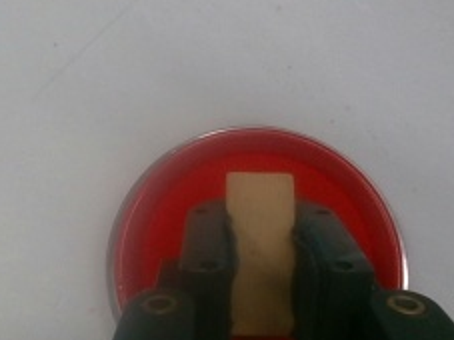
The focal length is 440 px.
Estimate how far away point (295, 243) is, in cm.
9.1
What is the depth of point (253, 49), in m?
0.15
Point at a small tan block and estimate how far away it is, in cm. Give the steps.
Pixel: (261, 247)
Edge pixels: (261, 173), (261, 335)
Size in the image = 335 - 173 = 162 px
Real size ~ 3.5 cm
Distance from the camera = focal length * real size / size in the image = 440 * 3.5 / 162 = 9.5 cm
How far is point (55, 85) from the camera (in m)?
0.14
